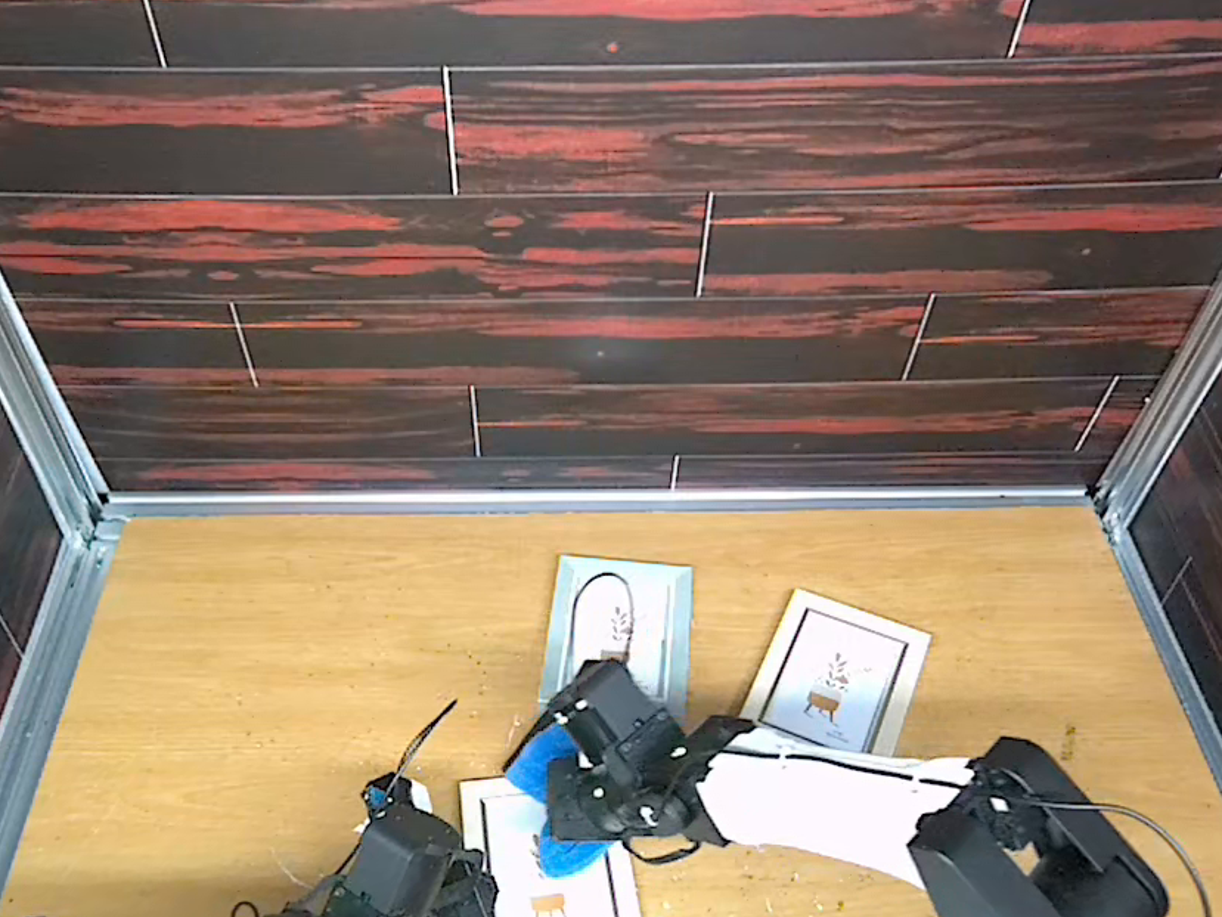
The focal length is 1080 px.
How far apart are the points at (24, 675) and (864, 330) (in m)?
0.937
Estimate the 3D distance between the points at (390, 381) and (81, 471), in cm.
38.3
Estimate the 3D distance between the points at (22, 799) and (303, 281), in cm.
55.1
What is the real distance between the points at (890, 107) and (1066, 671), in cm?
56.8
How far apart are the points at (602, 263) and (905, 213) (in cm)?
27.5
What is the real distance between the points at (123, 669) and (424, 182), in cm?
56.1
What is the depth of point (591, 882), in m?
0.926
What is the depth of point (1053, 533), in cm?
120.7
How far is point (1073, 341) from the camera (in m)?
1.094
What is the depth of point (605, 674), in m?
0.770
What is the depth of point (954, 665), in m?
1.091
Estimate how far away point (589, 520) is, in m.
1.218
